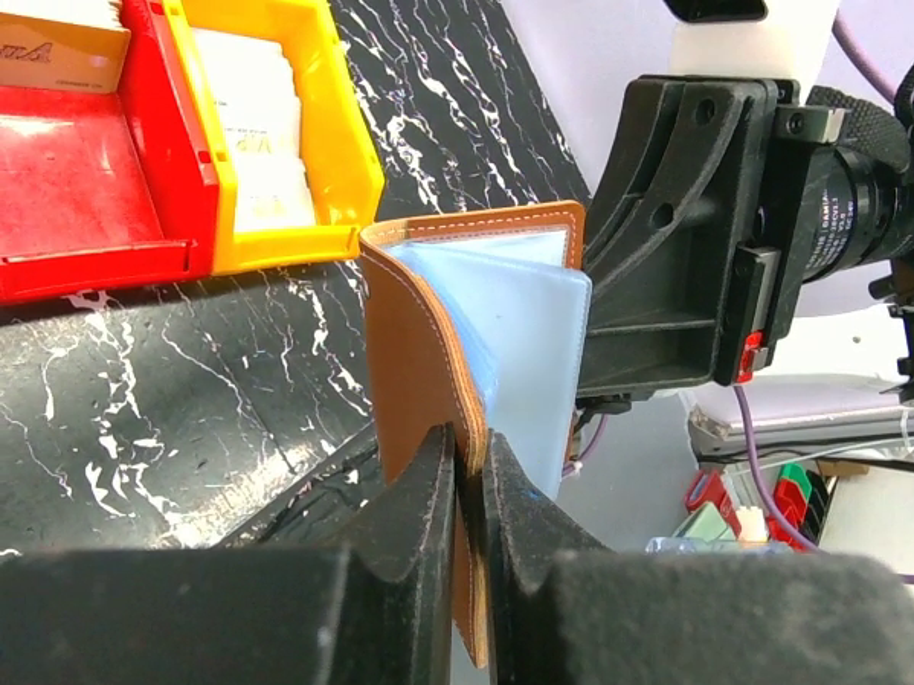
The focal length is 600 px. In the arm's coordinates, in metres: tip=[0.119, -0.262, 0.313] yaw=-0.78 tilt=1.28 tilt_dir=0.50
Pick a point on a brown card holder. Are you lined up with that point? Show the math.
Brown card holder: pixel (421, 385)
Where the gripper would land, going straight down: (127, 501)
Offset right in the image ≈ -0.011 m, ignoring height (the point only appears right of the landing spot because of the viewpoint)
Offset up in the image ≈ 0.014 m
Image right, in the arm's axes = (cos(yaw), sin(yaw)) = (cos(-0.78), sin(-0.78)) = (0.711, -0.703)
Image up, in the arm's axes = (-sin(yaw), cos(yaw)) = (0.703, 0.711)
Move = offset right * image right + offset up * image up = -0.011 * (0.711, -0.703) + 0.014 * (0.703, 0.711) = (0.002, 0.018) m
New position = tip + move = (0.119, -0.262) + (0.002, 0.018) = (0.121, -0.244) m
Distance to move = sqrt(0.002^2 + 0.018^2) = 0.018 m
Lined up (within 0.02 m)? 0.018 < 0.02, so yes
